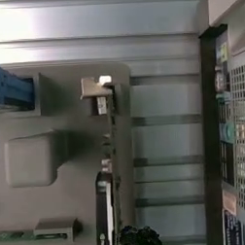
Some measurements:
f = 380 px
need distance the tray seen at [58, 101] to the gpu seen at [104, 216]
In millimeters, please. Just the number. 126
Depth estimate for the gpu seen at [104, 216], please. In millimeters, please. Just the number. 294
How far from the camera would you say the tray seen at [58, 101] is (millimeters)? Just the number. 366
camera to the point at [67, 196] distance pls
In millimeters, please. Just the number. 368
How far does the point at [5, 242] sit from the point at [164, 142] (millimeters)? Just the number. 176
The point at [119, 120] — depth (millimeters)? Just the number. 367
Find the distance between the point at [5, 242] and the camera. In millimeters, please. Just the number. 346
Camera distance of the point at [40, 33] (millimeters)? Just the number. 371
